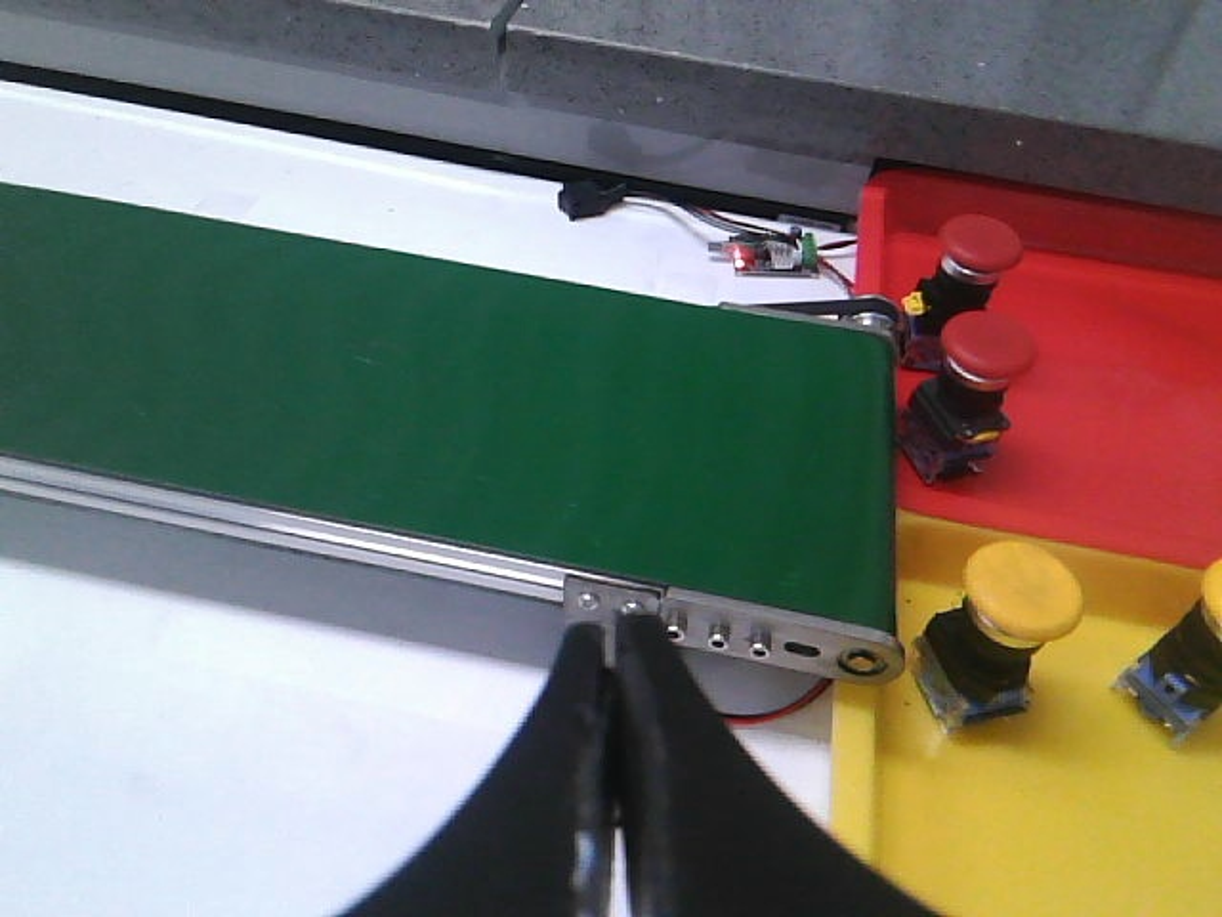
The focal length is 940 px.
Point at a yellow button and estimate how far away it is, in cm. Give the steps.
Location: (1024, 593)
Edge pixels: (1007, 541), (1040, 642)
Size in pixels = √((1040 − 1007)² + (642 − 541)²) = 106 px
Physical size ≈ 3.6 cm
Distance from the camera = focal length × physical size / size in pixels = 940 × 3.6 / 106 = 31.9 cm
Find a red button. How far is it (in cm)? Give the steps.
Location: (978, 243)
Edge pixels: (942, 243), (1020, 243)
Size in pixels = 1020 − 942 = 78 px
Physical size ≈ 3.5 cm
Distance from the camera = focal length × physical size / size in pixels = 940 × 3.5 / 78 = 42.2 cm
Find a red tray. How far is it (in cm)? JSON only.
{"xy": [1110, 459], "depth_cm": 45.0}
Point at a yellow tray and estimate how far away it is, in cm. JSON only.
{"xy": [1062, 807], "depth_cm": 33.9}
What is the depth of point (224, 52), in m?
0.586
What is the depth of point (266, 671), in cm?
35.9
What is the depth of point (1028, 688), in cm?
34.2
